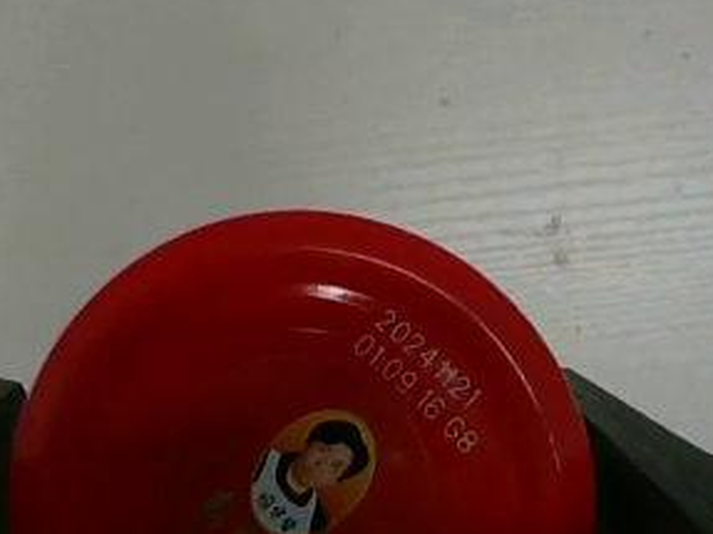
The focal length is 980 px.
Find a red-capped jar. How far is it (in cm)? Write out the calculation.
Pixel: (304, 480)
Endpoints: (11, 509), (592, 509)
Span in pixels = 592 - 11 = 581 px
Physical span ≈ 6.5 cm
Distance = focal length · physical span / span in pixels = 980 · 6.5 / 581 = 11.0 cm
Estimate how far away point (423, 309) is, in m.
0.108
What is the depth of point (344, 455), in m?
0.107
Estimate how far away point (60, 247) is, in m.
0.250
